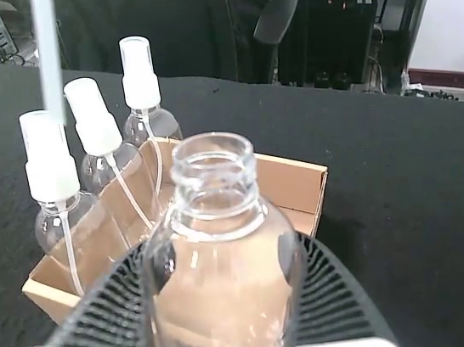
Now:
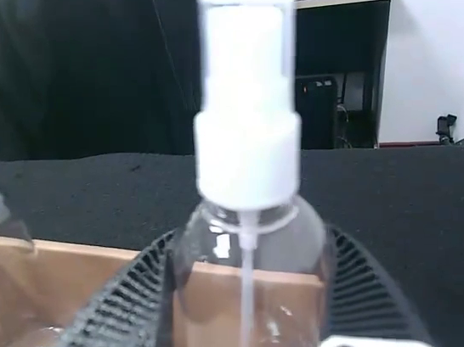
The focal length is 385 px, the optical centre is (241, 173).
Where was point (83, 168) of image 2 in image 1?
[179, 88]
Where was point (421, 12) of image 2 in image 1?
out of view
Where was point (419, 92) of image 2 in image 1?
[459, 21]
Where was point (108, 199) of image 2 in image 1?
[200, 113]
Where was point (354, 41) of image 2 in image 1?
out of view
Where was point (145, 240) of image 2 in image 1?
hidden
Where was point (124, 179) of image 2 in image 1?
[209, 99]
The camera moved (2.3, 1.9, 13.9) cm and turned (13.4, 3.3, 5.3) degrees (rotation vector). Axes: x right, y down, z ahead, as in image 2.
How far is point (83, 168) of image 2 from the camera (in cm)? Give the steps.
Same point in image 1: (179, 88)
Lens distortion: small
Corrected for the turn = (179, 88) rotated by (-13.4, -3.3, -5.3) degrees = (154, 186)
Disparity in x = 154 − 83 = 71 px
Pixels from centre = 154 − 241 = -87 px
Depth = (focal length × move right − pixels from centre × move ahead) / disparity = (385 × 2.3 − (-87) × 13.9) / 71 = (885.5 − (-1209.3)) / 71 = 2094.8 / 71 = 29.5 cm
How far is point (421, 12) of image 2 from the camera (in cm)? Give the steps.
Same point in image 1: out of view, so can't triangulate
Depth by eye ≈ 131.0 cm
